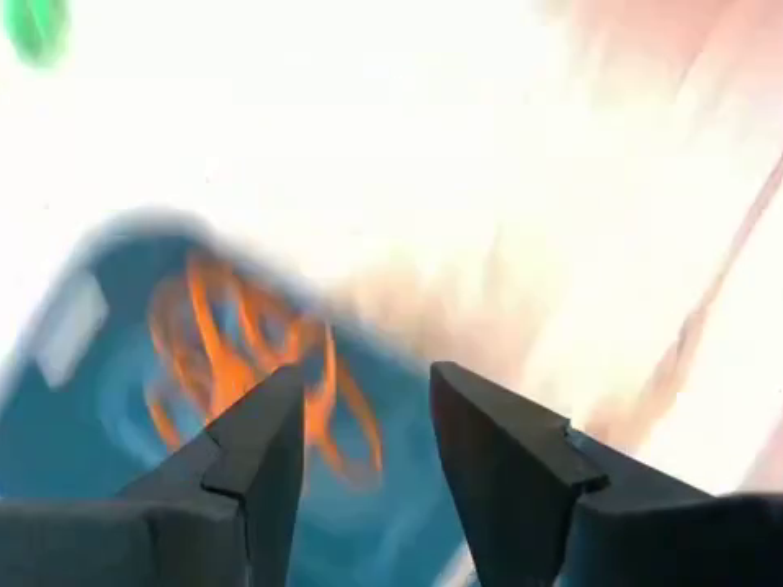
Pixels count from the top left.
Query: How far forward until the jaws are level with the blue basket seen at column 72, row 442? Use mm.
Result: 83 millimetres or so.
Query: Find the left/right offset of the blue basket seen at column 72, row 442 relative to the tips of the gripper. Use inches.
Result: 4.3 inches to the left, more or less.
